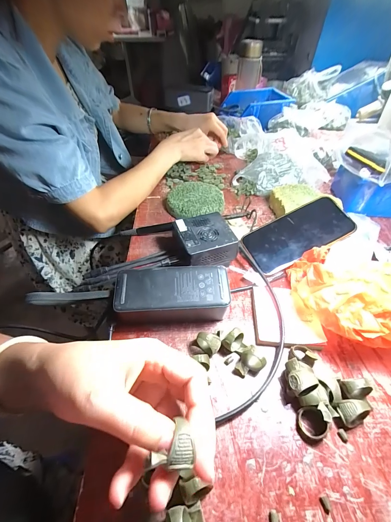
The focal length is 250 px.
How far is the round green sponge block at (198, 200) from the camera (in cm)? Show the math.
Edge pixels: (165, 203), (223, 196)
Physical span ≈ 10.8 cm
Span in pixels = √((223 - 165)² + (203 - 196)²) = 58 px
Distance = focal length × physical span / span in pixels = 250 × 10.8 / 58 = 46.6 cm
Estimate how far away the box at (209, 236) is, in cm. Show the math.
Edge pixels: (176, 240), (238, 240)
Physical span ≈ 9.3 cm
Span in pixels = 238 - 176 = 62 px
Distance = focal length × physical span / span in pixels = 250 × 9.3 / 62 = 37.5 cm
